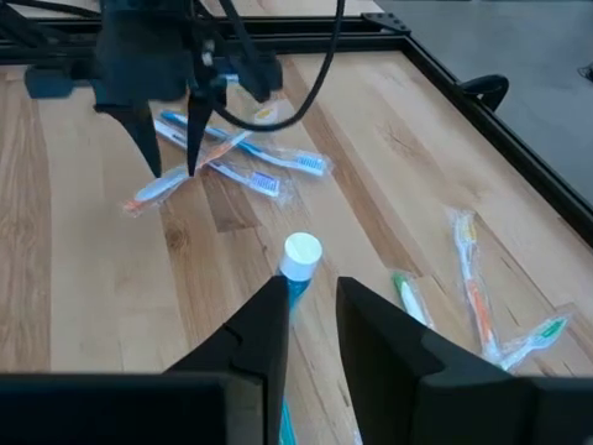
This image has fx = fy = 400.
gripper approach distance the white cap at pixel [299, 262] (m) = 0.112
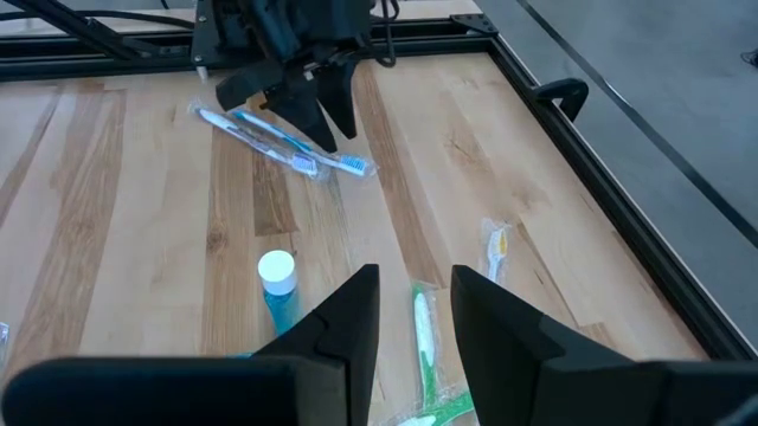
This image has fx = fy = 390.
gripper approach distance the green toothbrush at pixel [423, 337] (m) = 0.153
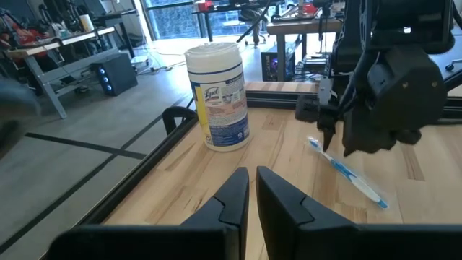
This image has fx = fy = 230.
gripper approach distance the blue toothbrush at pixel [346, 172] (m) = 0.260
